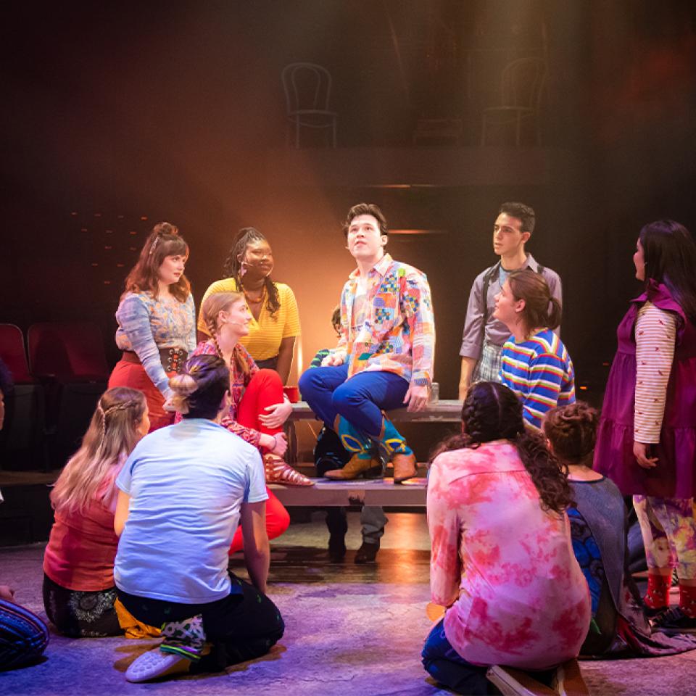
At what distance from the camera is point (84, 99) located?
7.37m

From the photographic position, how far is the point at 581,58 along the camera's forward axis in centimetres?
764

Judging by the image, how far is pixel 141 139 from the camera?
7422 millimetres

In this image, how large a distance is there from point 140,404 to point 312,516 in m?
2.63

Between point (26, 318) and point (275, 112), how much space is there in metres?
2.82

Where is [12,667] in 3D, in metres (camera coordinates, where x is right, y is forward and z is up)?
(-1.06, 2.86, -1.01)

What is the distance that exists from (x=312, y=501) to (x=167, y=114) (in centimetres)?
453

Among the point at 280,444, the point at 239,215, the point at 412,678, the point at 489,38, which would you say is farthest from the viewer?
the point at 489,38

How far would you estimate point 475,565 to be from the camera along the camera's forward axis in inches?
97.7

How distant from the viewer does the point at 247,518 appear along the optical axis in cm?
293

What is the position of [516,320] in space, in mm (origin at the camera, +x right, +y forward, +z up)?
(702, 3756, 116)

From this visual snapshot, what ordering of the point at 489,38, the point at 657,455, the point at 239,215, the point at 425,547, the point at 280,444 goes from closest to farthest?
the point at 657,455 → the point at 280,444 → the point at 425,547 → the point at 239,215 → the point at 489,38

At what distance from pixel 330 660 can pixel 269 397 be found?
134 centimetres

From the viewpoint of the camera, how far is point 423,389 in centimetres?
404

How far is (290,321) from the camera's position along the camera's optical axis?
4.61m

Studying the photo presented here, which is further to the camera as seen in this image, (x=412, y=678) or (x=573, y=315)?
(x=573, y=315)

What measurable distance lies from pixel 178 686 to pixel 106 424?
100 cm

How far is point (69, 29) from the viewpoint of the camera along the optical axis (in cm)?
729

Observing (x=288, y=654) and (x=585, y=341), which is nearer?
(x=288, y=654)

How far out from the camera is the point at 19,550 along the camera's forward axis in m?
4.80

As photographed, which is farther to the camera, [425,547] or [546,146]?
[546,146]

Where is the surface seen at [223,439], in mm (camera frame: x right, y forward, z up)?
(-394, 2855, -290)

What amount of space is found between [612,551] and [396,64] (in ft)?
22.8
